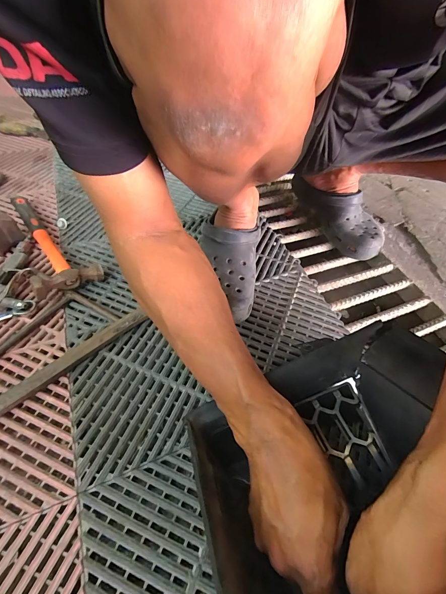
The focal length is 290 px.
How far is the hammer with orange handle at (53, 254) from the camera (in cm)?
50.7
